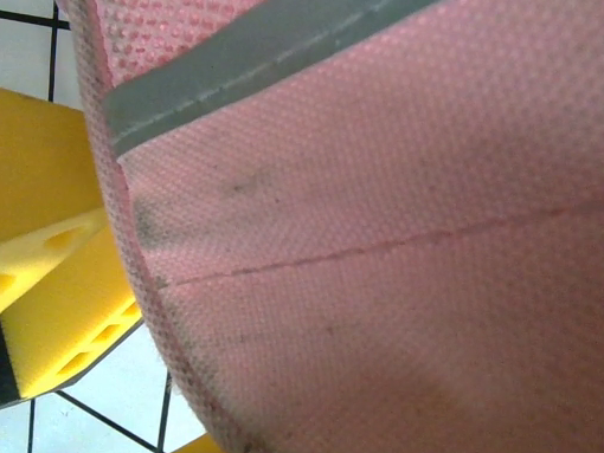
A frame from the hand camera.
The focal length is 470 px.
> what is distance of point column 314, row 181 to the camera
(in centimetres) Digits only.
5.5
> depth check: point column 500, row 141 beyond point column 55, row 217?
no
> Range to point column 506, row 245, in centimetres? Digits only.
4.7
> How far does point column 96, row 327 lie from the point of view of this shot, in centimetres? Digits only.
11.5
